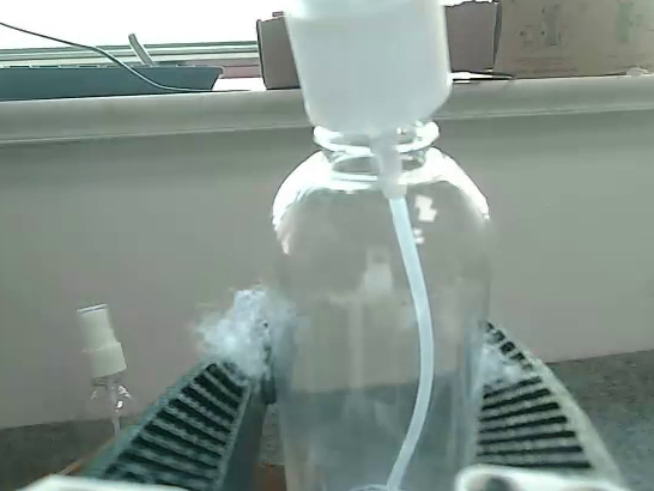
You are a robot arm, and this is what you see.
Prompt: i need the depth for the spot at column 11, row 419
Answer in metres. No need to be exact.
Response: 0.45 metres

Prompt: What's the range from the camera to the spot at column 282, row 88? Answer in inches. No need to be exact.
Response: 16 inches

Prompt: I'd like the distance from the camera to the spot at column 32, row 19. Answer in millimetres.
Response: 718 millimetres

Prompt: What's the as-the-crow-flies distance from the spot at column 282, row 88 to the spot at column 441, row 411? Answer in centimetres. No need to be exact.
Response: 35 centimetres

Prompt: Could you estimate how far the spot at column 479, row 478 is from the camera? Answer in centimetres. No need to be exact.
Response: 8 centimetres

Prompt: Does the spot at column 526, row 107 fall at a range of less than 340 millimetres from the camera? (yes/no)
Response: No

